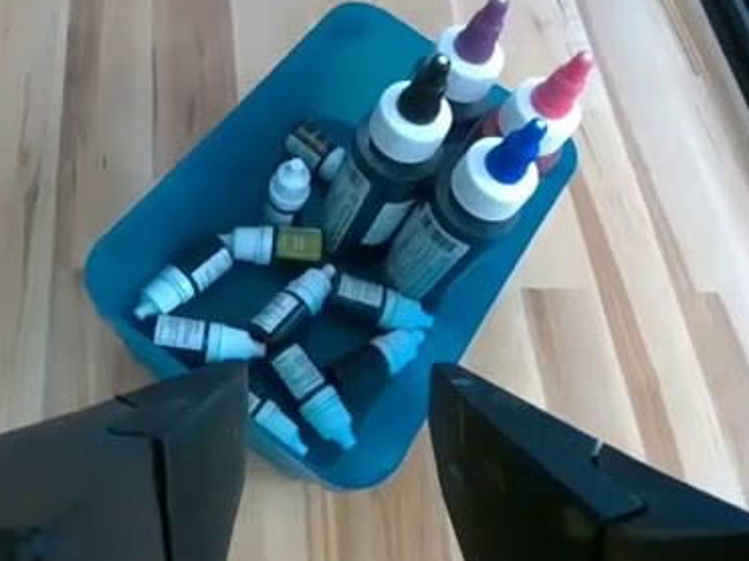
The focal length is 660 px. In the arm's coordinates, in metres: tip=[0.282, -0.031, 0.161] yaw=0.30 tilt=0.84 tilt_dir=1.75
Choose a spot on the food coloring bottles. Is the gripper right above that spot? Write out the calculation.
Food coloring bottles: pixel (322, 295)
Going straight down, the gripper lands at: (257, 516)
Offset right in the image ≈ 0.024 m
Offset up in the image ≈ 0.088 m
Image right, in the arm's axes = (cos(yaw), sin(yaw)) = (cos(0.30), sin(0.30)) = (0.955, 0.296)
Image up, in the arm's axes = (-sin(yaw), cos(yaw)) = (-0.296, 0.955)
Move = offset right · image right + offset up · image up = 0.024 · (0.955, 0.296) + 0.088 · (-0.296, 0.955) = (-0.003, 0.091) m
Target = tip + move = (0.282, -0.031) + (-0.003, 0.091) = (0.279, 0.060) m
Length of the move = √((-0.003)² + 0.091²) = 0.091 m
Lined up (within 0.02 m)? 0.091 ≥ 0.02, so no
